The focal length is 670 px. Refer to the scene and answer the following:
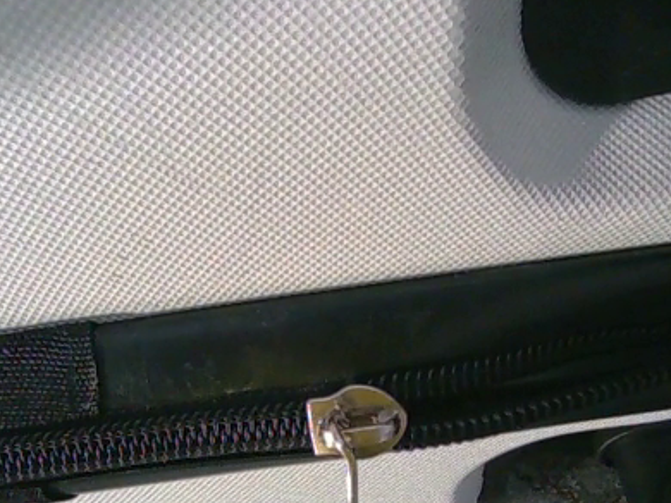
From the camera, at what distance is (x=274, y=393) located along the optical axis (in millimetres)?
103

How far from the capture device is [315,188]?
88 mm

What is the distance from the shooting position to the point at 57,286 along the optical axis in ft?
0.313

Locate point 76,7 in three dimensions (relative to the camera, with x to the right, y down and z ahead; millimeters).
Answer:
(-27, -25, 71)

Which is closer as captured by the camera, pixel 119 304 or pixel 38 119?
pixel 38 119

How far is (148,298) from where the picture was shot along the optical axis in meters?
0.099

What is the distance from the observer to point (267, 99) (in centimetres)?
7.9

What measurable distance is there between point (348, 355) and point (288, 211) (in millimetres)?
26

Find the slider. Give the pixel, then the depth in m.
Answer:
(357, 417), 0.094 m

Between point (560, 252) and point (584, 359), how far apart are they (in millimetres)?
18

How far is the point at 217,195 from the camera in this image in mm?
88

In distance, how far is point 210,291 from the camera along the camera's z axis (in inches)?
3.91

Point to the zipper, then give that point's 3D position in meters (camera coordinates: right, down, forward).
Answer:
[52,450], at (-0.043, 0.030, 0.101)

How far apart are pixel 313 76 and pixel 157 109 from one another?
1.8 cm

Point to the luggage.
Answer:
(224, 102)

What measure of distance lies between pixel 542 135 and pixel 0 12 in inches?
2.54

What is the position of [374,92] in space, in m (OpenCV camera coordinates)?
(0.005, -0.018, 0.080)

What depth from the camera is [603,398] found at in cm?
10.3

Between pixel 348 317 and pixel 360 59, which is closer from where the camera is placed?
pixel 360 59

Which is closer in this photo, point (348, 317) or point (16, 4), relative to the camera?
point (16, 4)
